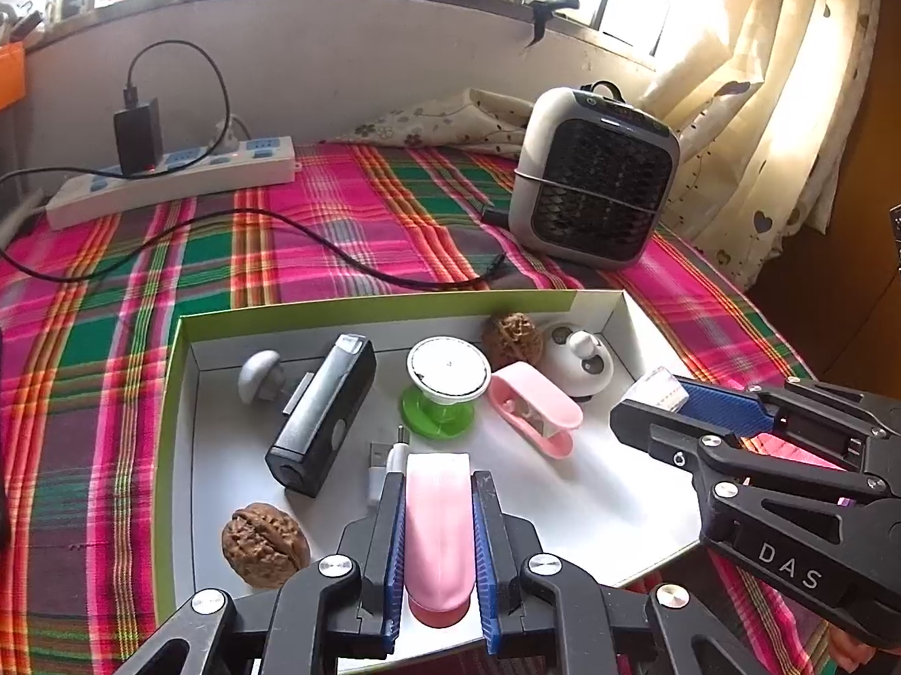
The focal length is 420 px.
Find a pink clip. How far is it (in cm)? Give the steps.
Location: (532, 404)
Edge pixels: (517, 429), (556, 386)
Size in pixels = √((556 − 517)² + (429 − 386)²) = 58 px
Actual size ≈ 2.6 cm
Depth = focal length × actual size ÷ size in pixels = 420 × 2.6 ÷ 58 = 18.8 cm
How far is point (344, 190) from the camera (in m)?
0.337
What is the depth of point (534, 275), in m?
0.284
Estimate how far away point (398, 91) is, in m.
0.435
